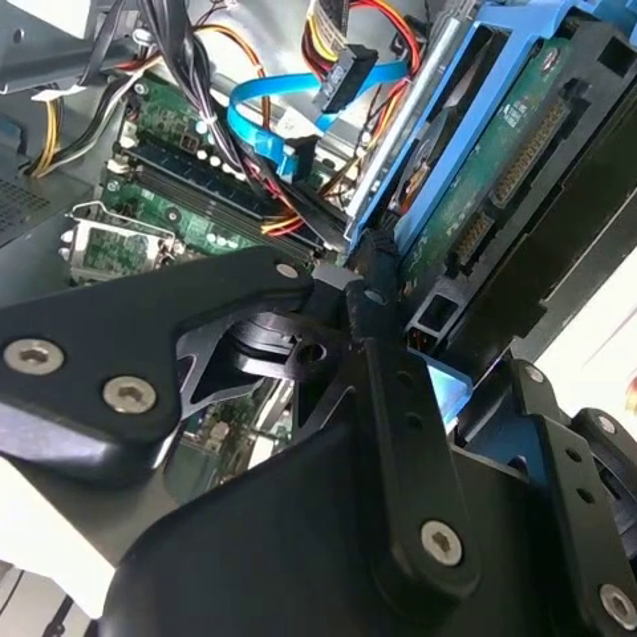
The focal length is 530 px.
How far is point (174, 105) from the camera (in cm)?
33.8
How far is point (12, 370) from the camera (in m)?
0.06
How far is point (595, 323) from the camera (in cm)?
43.5
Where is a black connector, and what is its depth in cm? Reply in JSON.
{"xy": [344, 80], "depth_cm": 17.0}
